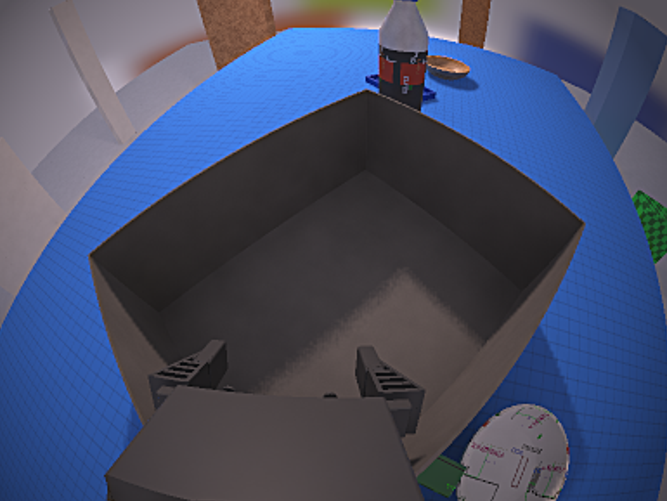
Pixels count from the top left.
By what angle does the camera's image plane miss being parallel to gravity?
roughly 56 deg
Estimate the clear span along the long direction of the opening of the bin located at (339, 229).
roughly 258 mm
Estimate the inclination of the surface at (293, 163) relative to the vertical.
roughly 0 deg
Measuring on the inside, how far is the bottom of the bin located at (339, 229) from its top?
roughly 97 mm
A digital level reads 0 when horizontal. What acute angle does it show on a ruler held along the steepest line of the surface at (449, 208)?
roughly 90 deg
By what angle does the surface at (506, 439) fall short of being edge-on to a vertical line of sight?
roughly 90 deg
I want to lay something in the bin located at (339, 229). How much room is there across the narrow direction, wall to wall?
roughly 204 mm
